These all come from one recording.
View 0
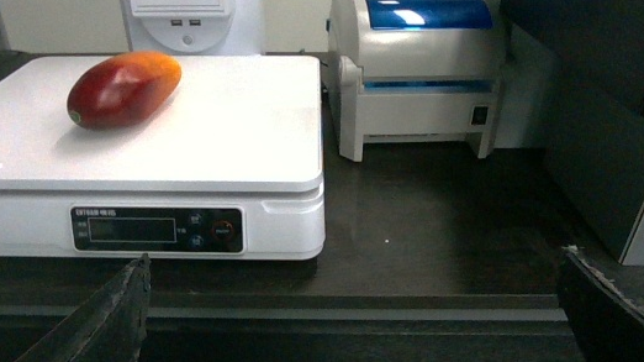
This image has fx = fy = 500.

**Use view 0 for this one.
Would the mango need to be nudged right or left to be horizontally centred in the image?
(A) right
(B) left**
(A) right

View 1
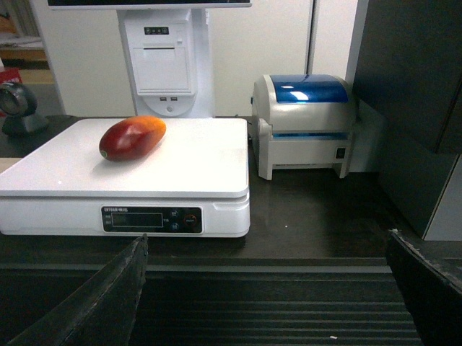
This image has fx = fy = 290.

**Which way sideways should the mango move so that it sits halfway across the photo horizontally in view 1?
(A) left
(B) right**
(B) right

